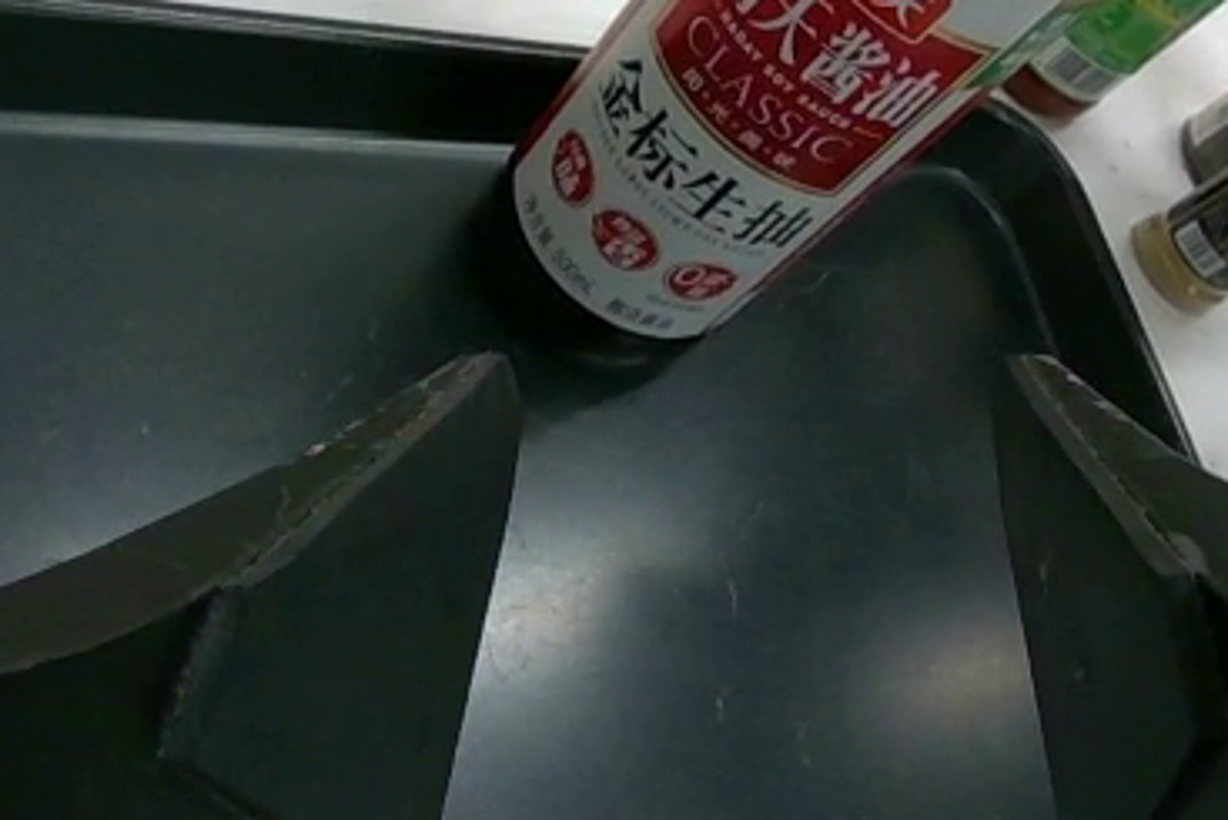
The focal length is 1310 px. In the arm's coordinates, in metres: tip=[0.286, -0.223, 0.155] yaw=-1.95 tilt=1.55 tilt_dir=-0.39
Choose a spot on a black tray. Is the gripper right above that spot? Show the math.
Black tray: at (92, 252)
Spot straight below the gripper: (348, 718)
Offset right in the picture ≈ -0.070 m
Offset up in the picture ≈ 0.079 m
Picture right, in the arm's axes = (cos(yaw), sin(yaw)) = (cos(-1.95), sin(-1.95)) = (-0.370, -0.929)
Picture up, in the arm's axes = (-sin(yaw), cos(yaw)) = (0.929, -0.370)
Move = offset right * picture right + offset up * picture up = -0.070 * (-0.370, -0.929) + 0.079 * (0.929, -0.370) = (0.099, 0.036) m
New position = tip + move = (0.286, -0.223) + (0.099, 0.036) = (0.385, -0.187) m
Distance to move = sqrt(0.099^2 + 0.036^2) = 0.105 m
Lined up (within 0.02 m)? 0.105 >= 0.02, so no
